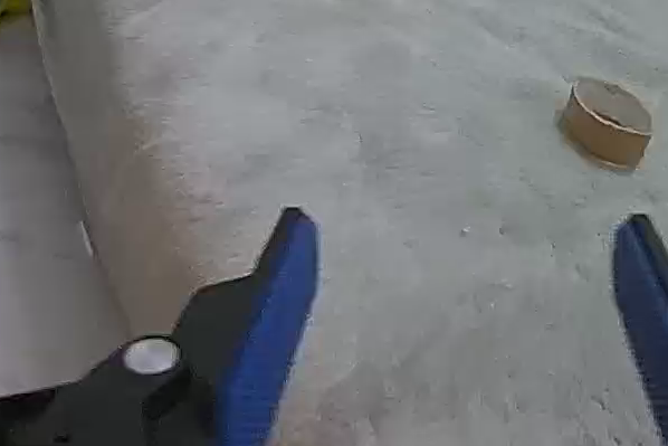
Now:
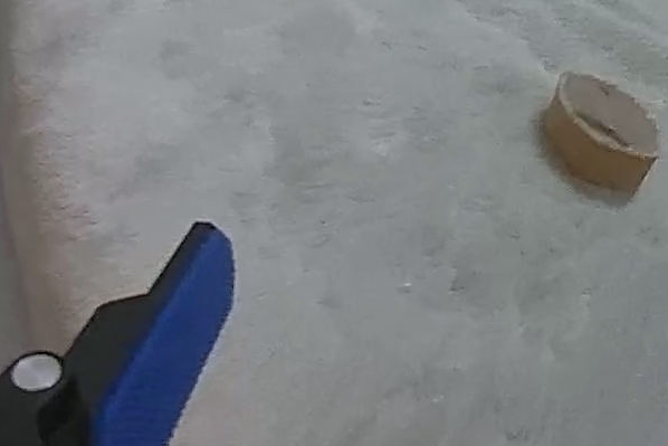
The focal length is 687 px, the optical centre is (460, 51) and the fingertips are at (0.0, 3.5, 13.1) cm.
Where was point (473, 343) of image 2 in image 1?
[516, 267]
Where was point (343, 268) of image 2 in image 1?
[418, 222]
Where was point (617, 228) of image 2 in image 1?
[623, 189]
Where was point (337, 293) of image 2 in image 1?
[415, 238]
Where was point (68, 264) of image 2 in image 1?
[196, 238]
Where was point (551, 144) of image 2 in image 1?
[570, 131]
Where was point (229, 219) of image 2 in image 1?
[327, 196]
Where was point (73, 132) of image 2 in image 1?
[189, 141]
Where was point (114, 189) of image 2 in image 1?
[232, 178]
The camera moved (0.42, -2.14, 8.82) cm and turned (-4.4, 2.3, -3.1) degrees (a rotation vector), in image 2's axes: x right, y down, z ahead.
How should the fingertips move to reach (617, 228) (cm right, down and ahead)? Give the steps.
Match in image 1: (623, 189)
Lens distortion: small
Corrected for the turn = (623, 189) rotated by (4.4, -2.3, 3.1) degrees = (586, 142)
Parallax in y = 142 - 228 = -86 px
Pixels from centre = 142 - 51 = 91 px
Depth = (focal length * move down - pixels from centre * move ahead) / parallax = (687 * (-2.14) - 91 * 8.82) / (-86) = (-1470.18 - 802.62) / (-86) = -2272.8 / (-86) = 26.4 cm
Right of the camera ≈ 6.3 cm
Down from the camera ≈ 7.1 cm
Offset = (right, down, depth) - fingertips = (6.3, 7.1, 26.4) - (0.0, 3.5, 13.1) = (6.3, 3.6, 13.3) cm
Between the fingers? no
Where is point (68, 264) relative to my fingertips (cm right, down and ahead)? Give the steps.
Match in image 1: (196, 238)
Lens distortion: too large to triangulate
Estimated depth ≈ 22.3 cm
Right of the camera ≈ -15.0 cm
Down from the camera ≈ 8.1 cm
Offset = (right, down, depth) - fingertips = (-15.0, 8.1, 22.3) - (0.0, 3.5, 13.1) = (-15.0, 4.6, 9.2) cm
Between the fingers? no
